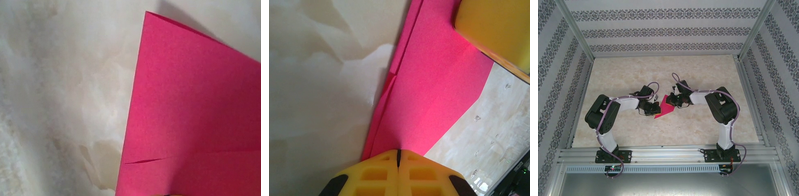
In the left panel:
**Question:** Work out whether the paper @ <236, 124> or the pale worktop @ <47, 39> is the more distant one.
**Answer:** pale worktop

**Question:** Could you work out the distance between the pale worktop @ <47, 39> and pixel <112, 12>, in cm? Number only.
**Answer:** 6.1

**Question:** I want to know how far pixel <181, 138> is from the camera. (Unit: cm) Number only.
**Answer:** 8.3

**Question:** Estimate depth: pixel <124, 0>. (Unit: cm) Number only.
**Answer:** 9.3

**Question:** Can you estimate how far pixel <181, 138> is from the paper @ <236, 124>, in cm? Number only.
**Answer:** 2.1

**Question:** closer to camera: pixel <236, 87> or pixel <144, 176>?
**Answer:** pixel <236, 87>

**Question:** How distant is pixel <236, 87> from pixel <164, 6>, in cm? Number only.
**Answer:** 3.2

